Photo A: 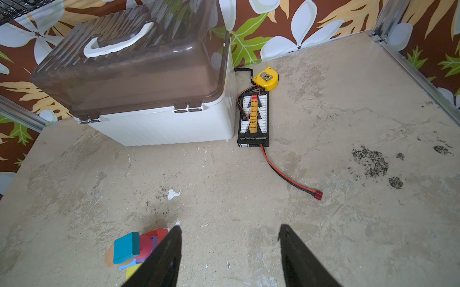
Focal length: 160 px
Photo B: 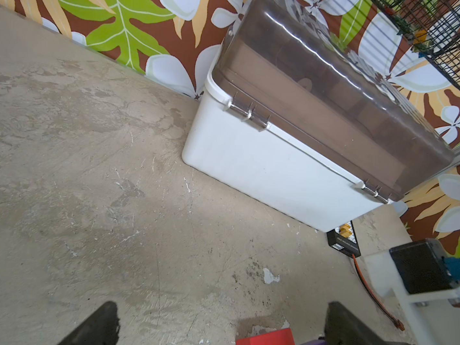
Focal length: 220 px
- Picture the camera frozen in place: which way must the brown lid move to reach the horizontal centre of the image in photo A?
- Right
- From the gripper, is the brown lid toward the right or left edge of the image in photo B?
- Right
